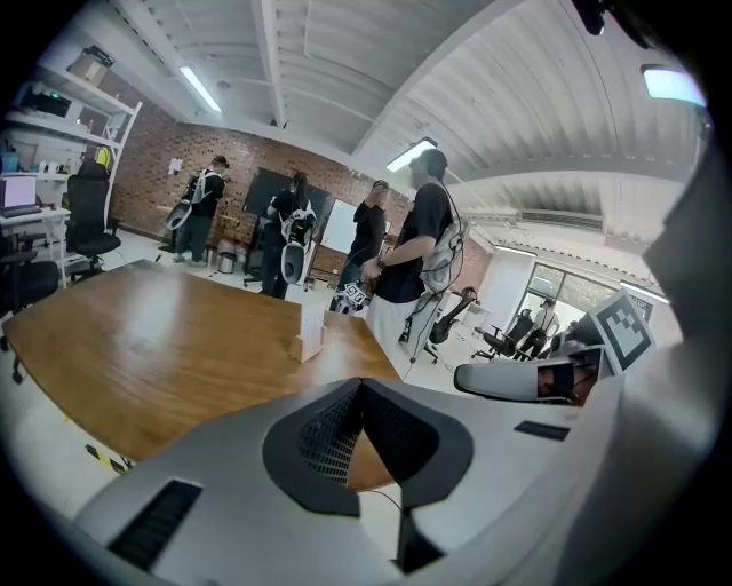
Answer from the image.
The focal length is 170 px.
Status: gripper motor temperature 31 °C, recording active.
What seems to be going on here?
Several people wearing backpacks seem to be standing around with hand-held gripper devices, perhaps collecting or preparing to collect data.
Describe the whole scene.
A wide fisheye view shows a bright indoor workspace with a large wooden table in front and a pale gripper at the bottom. Several people in dark tops stand beyond the table, some wearing backpacks. Office chairs, shelves and ceiling lights fill the rest of the room.
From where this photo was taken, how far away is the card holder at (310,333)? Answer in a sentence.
The depth of the card holder at (310,333) is 41cm.
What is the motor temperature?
31 °C
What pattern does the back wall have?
The back wall has a reddish-brown brick pattern.
